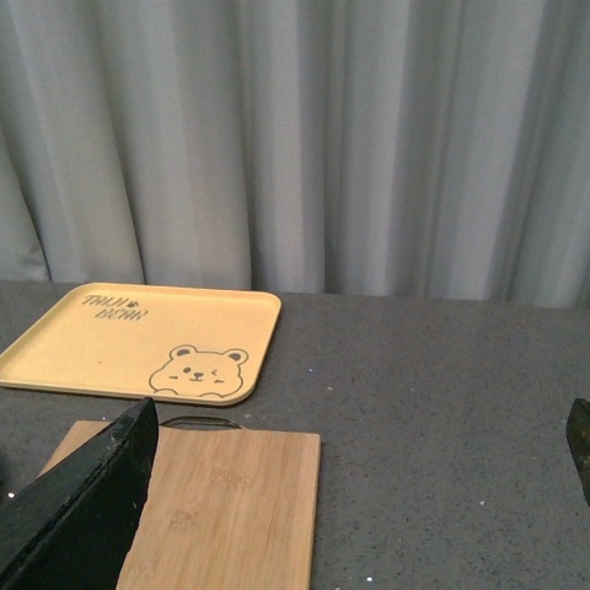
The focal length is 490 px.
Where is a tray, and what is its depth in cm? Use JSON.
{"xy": [112, 338], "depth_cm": 62.1}
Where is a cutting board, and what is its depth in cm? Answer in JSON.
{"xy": [228, 516], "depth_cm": 37.8}
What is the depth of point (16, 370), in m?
0.564
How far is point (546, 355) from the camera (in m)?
0.590
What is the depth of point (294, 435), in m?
0.456
